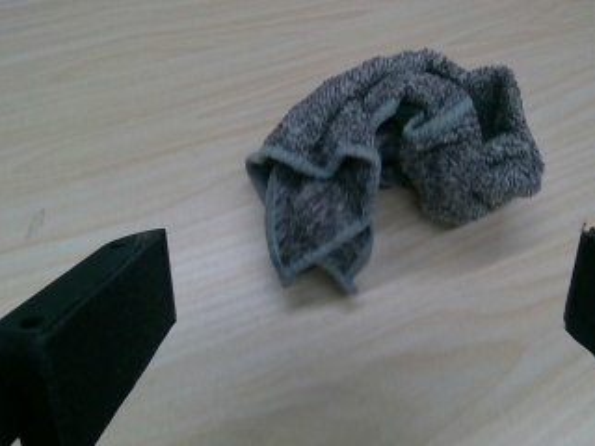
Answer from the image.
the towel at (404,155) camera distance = 18.5 cm
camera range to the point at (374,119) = 16.8 cm
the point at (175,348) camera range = 17.4 cm
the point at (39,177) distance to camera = 22.4 cm
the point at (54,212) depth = 21.2 cm
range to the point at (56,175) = 22.5 cm
